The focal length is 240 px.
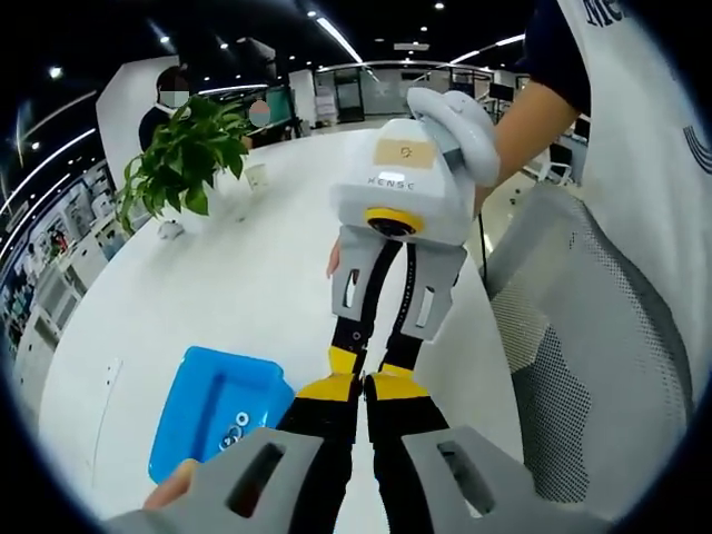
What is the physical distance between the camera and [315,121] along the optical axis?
5.463m

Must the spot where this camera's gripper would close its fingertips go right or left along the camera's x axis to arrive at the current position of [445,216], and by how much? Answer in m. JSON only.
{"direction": "right", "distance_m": 0.032}

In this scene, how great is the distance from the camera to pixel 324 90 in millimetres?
4928

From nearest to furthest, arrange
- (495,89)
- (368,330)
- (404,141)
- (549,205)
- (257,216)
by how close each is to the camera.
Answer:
(404,141) < (368,330) < (549,205) < (257,216) < (495,89)

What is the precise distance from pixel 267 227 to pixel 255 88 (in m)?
5.718

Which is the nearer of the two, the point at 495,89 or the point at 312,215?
the point at 312,215

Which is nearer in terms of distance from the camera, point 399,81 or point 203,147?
point 203,147

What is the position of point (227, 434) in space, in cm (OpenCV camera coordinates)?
(-13.7, 17.0, 16.8)

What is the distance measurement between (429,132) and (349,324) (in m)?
0.127

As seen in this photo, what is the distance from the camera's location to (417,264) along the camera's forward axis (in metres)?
0.147

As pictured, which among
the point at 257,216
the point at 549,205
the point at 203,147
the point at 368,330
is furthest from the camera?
the point at 257,216

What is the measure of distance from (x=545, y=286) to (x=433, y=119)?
247 millimetres

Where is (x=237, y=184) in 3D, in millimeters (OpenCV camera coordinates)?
(-474, -325, 776)

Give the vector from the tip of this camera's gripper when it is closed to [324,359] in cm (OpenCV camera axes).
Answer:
(-4.3, 4.1, 12.5)

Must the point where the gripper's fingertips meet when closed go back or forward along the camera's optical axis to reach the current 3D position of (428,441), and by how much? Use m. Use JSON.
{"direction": "back", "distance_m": 0.063}

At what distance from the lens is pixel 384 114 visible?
17.159ft

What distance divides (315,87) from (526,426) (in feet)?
23.036

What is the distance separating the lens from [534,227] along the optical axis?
0.233m

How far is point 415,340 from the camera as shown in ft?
0.475

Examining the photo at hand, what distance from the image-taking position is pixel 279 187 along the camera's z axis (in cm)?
65.8

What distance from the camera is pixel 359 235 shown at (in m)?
0.157

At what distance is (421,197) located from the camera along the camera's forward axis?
0.087 metres

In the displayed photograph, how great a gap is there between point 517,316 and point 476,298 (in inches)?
2.58

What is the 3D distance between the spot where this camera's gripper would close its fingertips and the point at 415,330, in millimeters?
47

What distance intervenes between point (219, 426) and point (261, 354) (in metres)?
0.105

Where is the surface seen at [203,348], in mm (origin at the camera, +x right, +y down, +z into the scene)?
(-164, 84, 195)
